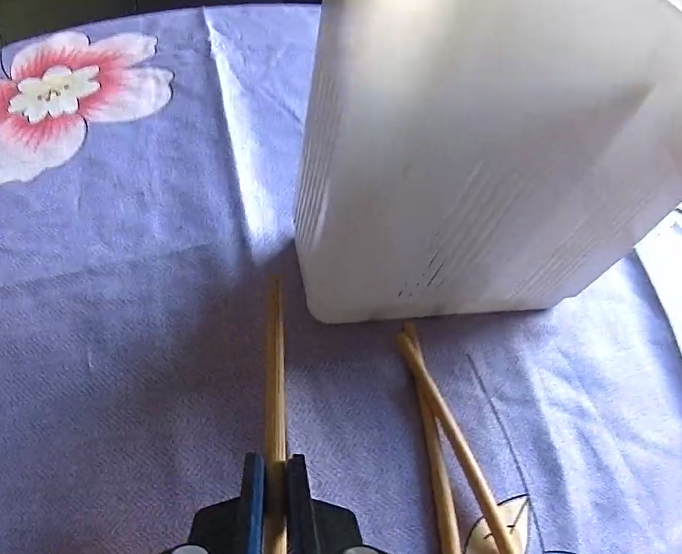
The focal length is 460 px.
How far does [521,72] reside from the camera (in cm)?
8.5

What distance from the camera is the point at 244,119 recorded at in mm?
243

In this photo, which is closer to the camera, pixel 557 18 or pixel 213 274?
pixel 557 18

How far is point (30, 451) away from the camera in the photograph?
0.130 meters

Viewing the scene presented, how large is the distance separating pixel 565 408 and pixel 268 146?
19.4 centimetres

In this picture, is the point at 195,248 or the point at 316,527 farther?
the point at 195,248

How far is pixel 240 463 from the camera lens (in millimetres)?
147

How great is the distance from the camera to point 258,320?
179 mm

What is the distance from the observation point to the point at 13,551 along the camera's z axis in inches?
4.28

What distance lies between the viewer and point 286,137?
0.241m

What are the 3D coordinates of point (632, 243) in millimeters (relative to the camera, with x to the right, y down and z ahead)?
(120, -19, 162)

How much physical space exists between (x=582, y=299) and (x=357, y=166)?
17.8 cm

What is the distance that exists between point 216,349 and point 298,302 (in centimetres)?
3.9

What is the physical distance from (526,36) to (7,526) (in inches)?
8.16

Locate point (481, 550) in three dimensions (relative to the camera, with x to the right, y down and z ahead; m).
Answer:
(0.058, 0.101, 0.148)

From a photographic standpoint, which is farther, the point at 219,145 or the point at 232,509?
the point at 219,145

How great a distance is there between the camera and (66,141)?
0.215 m
